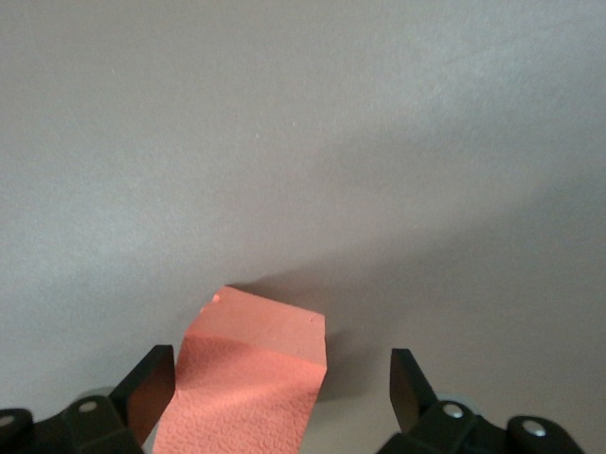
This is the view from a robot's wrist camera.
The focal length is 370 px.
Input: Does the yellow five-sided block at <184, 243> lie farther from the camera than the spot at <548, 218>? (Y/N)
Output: not in frame
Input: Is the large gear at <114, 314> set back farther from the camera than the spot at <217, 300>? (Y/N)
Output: can't see any large gear
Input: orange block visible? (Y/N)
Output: Y
